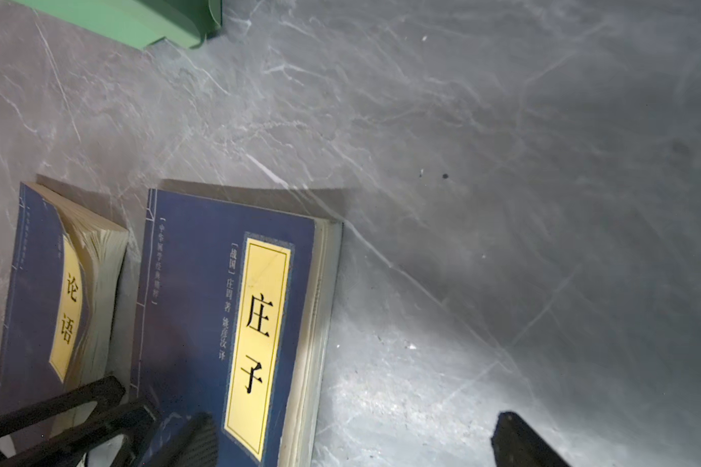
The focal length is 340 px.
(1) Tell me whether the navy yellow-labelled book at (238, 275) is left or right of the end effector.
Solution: Left, judging by the image.
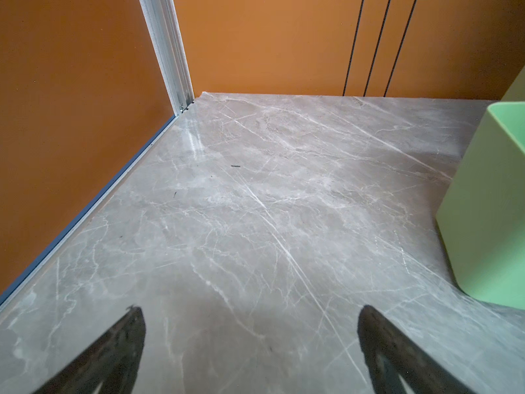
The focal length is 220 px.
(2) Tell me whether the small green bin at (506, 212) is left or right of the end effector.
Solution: Right, judging by the image.
